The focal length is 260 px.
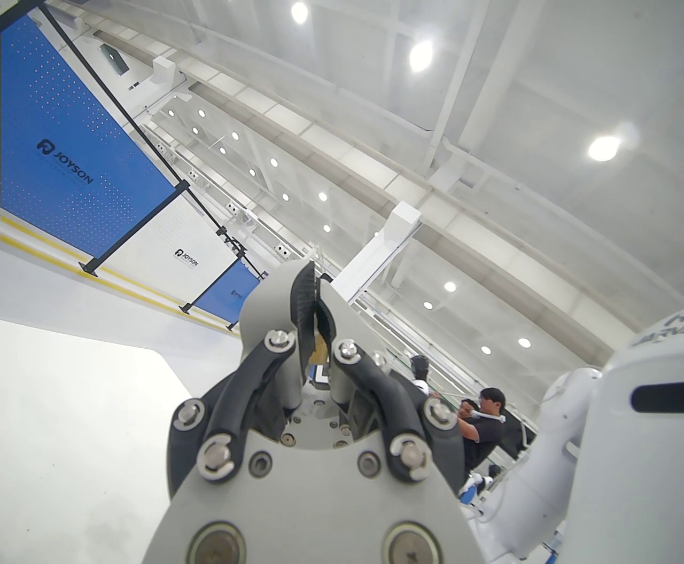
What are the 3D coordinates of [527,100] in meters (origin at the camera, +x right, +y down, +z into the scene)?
(2.904, -2.631, 3.381)

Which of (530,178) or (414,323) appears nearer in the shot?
(530,178)

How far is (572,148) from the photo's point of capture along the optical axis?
11.252 ft

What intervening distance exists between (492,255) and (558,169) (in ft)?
5.662

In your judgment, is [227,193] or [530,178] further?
[227,193]

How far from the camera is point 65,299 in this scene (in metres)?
1.502

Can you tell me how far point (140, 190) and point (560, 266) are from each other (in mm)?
6659

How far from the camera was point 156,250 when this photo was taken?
2.393 m

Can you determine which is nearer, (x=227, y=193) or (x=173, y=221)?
(x=173, y=221)

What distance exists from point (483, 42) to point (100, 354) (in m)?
4.954

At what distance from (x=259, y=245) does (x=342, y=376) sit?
771.7 centimetres

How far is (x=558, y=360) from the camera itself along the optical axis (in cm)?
516.6

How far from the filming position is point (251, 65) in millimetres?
6397

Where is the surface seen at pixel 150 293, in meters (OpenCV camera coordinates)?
(-1.777, 0.083, 2.577)

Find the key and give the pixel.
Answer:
(320,343)

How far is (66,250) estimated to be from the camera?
1794 mm

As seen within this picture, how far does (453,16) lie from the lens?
3.179 m

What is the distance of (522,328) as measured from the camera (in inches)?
209.29
